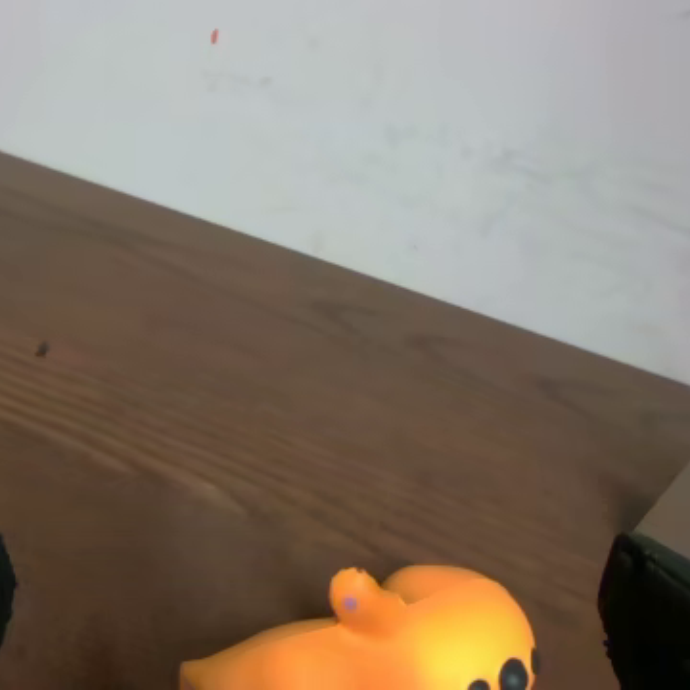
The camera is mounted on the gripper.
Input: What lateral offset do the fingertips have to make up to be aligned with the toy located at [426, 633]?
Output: Right 4.5 cm.
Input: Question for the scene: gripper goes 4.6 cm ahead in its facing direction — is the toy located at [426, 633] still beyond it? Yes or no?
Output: Yes.
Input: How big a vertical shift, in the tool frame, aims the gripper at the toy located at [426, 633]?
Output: Down 10.7 cm.
